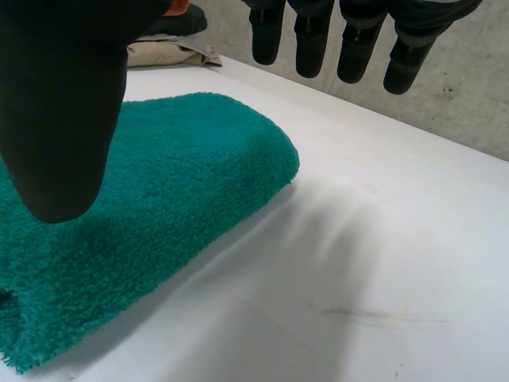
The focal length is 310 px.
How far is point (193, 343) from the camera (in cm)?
14.1
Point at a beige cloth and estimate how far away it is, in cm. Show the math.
Position in the image: (160, 49)
Opposite edges: (174, 36), (174, 63)
Size in pixels = 63 − 36 = 27 px
Real size ≈ 4.4 cm
Distance = focal length × real size / size in pixels = 310 × 4.4 / 27 = 50.5 cm
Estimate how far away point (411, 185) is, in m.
0.337
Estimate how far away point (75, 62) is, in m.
0.067
